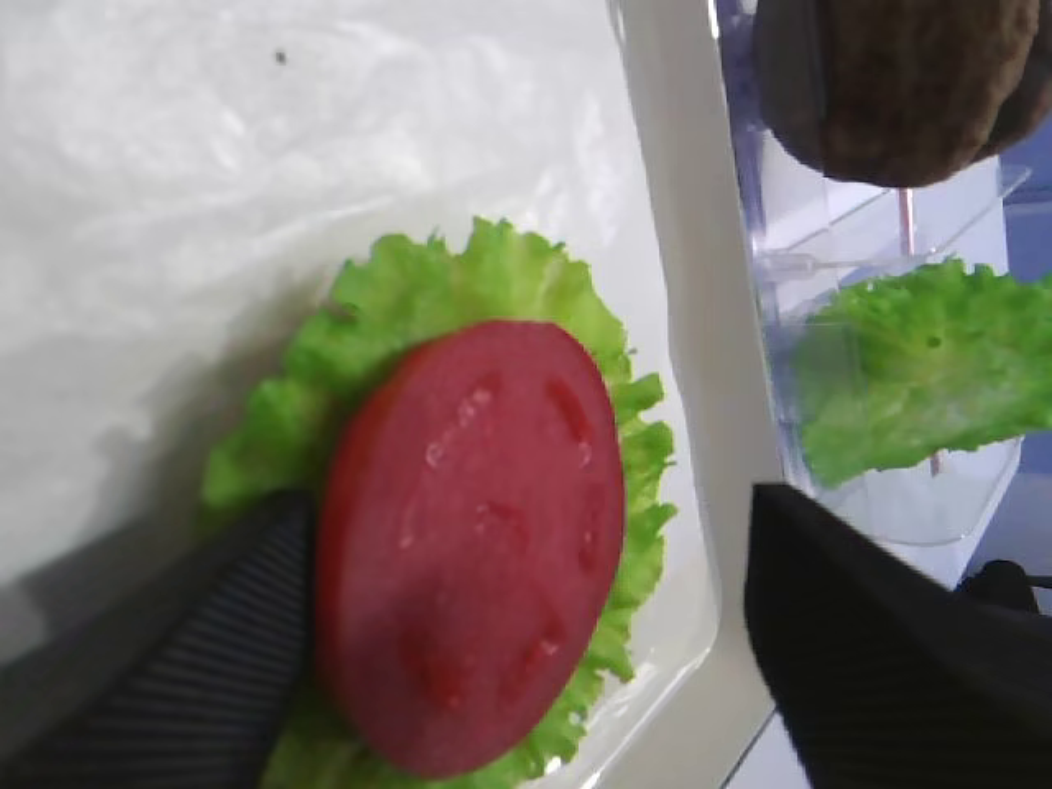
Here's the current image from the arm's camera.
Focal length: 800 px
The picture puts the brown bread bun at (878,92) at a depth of 24.4 cm.
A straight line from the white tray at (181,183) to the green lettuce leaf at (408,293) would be 4.2 cm long.
